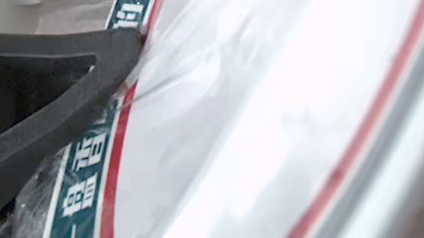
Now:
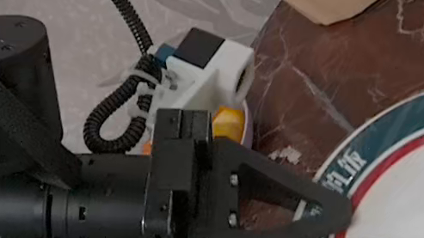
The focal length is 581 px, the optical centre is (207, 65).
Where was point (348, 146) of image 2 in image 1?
moved
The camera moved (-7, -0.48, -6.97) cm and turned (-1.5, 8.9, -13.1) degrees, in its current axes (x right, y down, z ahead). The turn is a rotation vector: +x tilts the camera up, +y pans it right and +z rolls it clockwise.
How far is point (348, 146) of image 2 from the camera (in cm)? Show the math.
Same point in image 1: it moved, so can't triangulate
Depth by eye ≈ 32.9 cm
